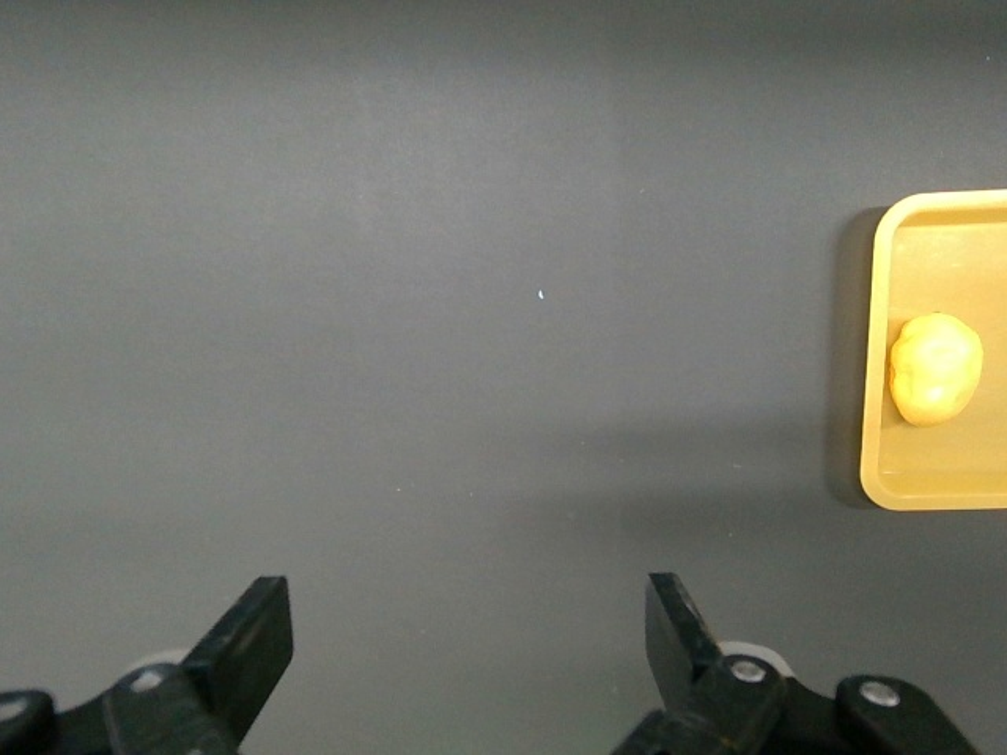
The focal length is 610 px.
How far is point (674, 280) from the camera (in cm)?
51.7
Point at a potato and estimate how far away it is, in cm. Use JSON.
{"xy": [936, 368], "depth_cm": 46.1}
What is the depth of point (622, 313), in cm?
52.3
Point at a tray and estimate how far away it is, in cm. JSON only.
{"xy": [874, 379], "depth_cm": 49.8}
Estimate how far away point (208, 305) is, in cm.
53.5
